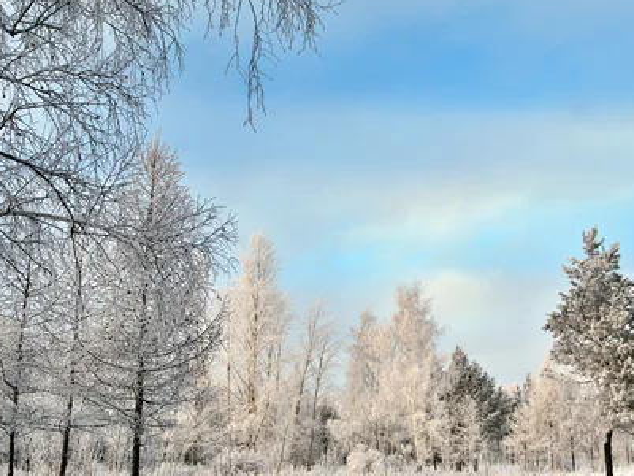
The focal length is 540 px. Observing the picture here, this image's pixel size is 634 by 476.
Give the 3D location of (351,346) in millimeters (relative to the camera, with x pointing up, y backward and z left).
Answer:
(-6132, -30107, -1897)

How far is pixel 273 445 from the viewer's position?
2381 cm

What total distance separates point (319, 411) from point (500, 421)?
21.2 meters

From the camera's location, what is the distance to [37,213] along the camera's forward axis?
3.05m

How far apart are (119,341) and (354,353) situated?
24342 millimetres

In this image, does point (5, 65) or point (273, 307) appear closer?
point (5, 65)

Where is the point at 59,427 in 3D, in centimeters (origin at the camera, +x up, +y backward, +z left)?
(-301, -836, 409)

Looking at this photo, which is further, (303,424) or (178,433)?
(303,424)

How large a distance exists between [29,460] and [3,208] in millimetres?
19424

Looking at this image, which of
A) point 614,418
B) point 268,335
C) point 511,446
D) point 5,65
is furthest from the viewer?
point 511,446

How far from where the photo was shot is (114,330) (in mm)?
7667

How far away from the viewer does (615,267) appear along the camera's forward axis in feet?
70.9

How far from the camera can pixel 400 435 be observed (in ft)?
92.0

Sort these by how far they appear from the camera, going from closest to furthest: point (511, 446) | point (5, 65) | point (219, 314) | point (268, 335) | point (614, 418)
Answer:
point (5, 65) < point (219, 314) < point (614, 418) < point (268, 335) < point (511, 446)

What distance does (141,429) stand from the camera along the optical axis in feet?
25.0

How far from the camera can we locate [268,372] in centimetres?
2495

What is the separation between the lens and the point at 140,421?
759 centimetres

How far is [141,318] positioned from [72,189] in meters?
4.69

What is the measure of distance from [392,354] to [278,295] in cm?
849

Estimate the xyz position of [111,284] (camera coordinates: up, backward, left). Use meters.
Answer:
(-0.30, -3.41, 1.31)

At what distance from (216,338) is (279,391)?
59.2 ft

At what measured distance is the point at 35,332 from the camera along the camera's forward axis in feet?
26.3

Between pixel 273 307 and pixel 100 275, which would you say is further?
pixel 273 307
